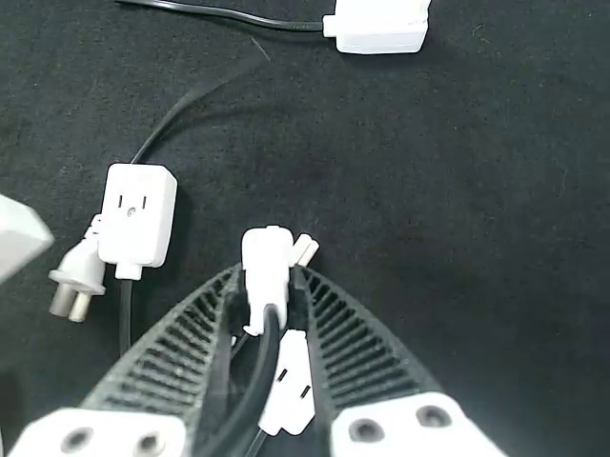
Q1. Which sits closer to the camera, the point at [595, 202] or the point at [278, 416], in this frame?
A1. Between the point at [595, 202] and the point at [278, 416], the one closer to the camera is the point at [278, 416].

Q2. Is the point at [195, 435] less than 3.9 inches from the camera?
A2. yes

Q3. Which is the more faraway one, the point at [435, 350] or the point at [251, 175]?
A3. In terms of distance to the camera, between the point at [435, 350] and the point at [251, 175] the larger belongs to the point at [251, 175].

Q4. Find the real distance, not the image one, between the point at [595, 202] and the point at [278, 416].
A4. The straight-line distance between the point at [595, 202] and the point at [278, 416] is 7.2 inches.

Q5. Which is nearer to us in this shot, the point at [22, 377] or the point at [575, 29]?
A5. Looking at the point at [22, 377] and the point at [575, 29], what sits nearer the lens is the point at [22, 377].

